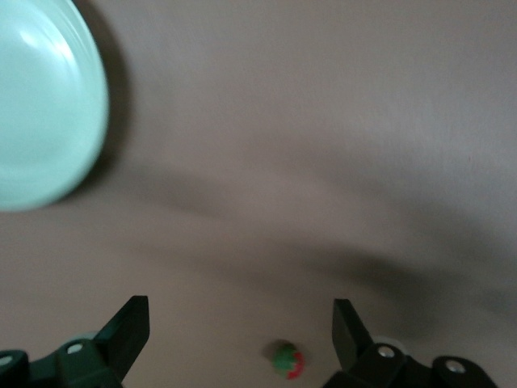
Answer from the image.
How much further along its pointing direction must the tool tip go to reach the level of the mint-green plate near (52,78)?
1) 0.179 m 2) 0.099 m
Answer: 2
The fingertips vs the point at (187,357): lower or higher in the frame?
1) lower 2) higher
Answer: 2
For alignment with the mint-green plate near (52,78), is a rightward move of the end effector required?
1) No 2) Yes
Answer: 1
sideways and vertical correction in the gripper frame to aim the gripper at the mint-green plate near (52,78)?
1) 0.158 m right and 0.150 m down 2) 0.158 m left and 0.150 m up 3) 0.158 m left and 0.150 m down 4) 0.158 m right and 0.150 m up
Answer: 2
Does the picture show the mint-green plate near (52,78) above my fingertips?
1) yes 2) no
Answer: 1
